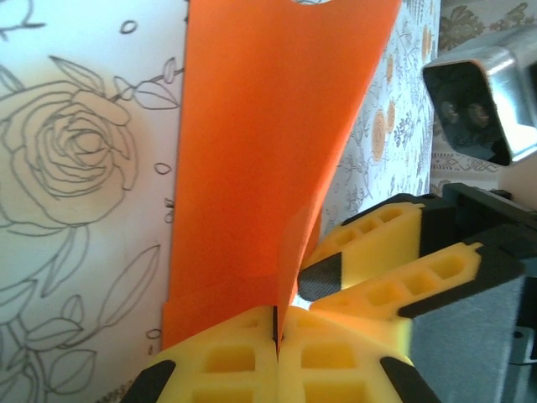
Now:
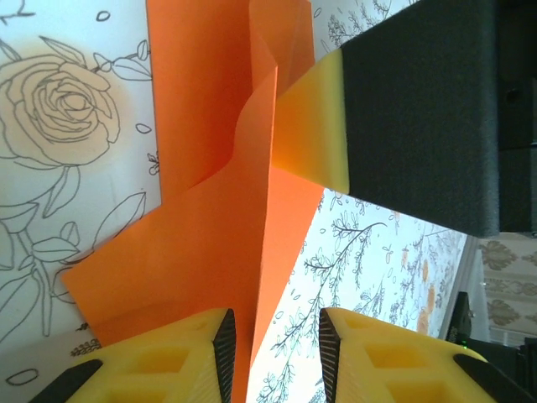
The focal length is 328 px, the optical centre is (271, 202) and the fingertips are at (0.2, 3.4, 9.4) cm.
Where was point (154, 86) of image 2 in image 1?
[181, 117]
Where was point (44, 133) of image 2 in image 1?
[48, 187]
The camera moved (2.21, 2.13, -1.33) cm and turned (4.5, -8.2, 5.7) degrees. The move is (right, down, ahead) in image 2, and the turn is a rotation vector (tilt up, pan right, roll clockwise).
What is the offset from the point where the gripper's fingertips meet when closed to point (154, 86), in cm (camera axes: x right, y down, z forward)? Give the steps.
Match in image 1: (181, 117)
Lens distortion: small
Corrected for the turn = (181, 117) rotated by (-4.5, 8.2, -5.7) degrees = (225, 153)
Disparity in x = 225 - 154 = 71 px
Pixels from centre = 225 - 271 = -46 px
Depth = (focal length * move right - pixels from centre * move ahead) / disparity = (328 * 2.21 - (-46) * (-1.33)) / 71 = (724.88 - 61.18) / 71 = 663.7 / 71 = 9.3 cm
Right of the camera = (x - centre x) * depth / focal length = (154 - 271) * 9.3 / 328 = -3.3 cm
Down from the camera = (y - centre y) * depth / focal length = (86 - 202) * 9.3 / 328 = -3.3 cm
From the fingertips = (right, down, depth) - fingertips = (-3.3, -3.3, 9.3) - (0.2, 3.4, 9.4) = (-3.5, -6.7, -0.1) cm
Between the fingers? no
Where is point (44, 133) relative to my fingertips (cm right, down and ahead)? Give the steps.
Match in image 1: (48, 187)
Lens distortion: small
Corrected for the turn = (48, 187) rotated by (-4.5, 8.2, -5.7) degrees = (111, 231)
Disparity in y = 231 - 133 = 98 px
Pixels from centre = 231 - 202 = 29 px
Depth = (focal length * move down - pixels from centre * move ahead) / disparity = (328 * 2.13 - 29 * (-1.33)) / 98 = (698.64 - (-38.57)) / 98 = 737.21 / 98 = 7.5 cm
Right of the camera = (x - centre x) * depth / focal length = (44 - 271) * 7.5 / 328 = -5.2 cm
Down from the camera = (y - centre y) * depth / focal length = (133 - 202) * 7.5 / 328 = -1.6 cm
From the fingertips = (right, down, depth) - fingertips = (-5.2, -1.6, 7.5) - (0.2, 3.4, 9.4) = (-5.4, -5.0, -1.9) cm
Between the fingers? no
